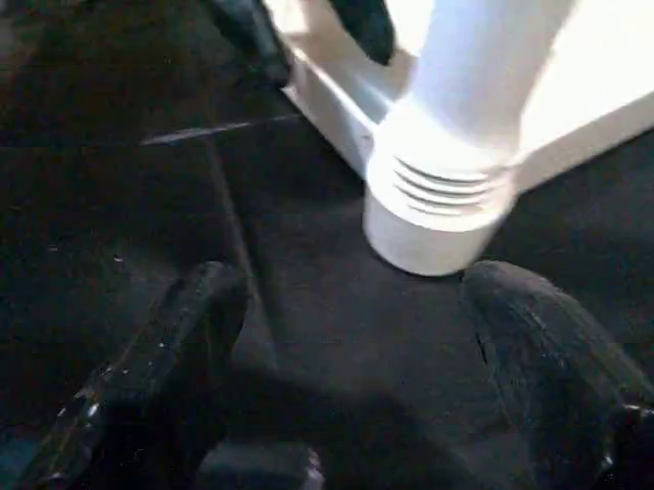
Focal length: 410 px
point (x=634, y=421) depth value	5.5 centimeters.
